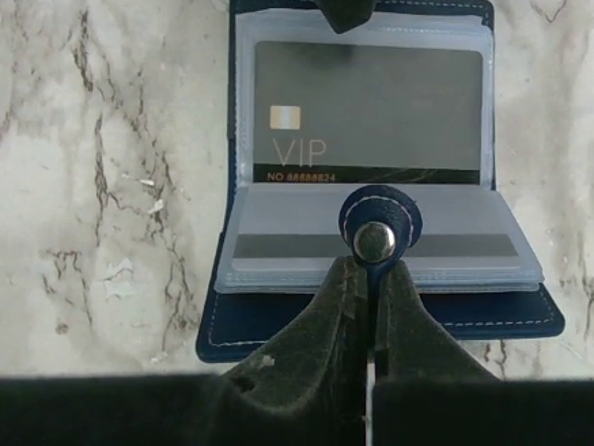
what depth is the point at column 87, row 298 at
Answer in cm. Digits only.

23.0

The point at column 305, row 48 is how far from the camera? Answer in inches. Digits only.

8.7

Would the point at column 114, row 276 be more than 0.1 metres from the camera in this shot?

yep

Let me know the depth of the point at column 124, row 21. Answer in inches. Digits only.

9.2

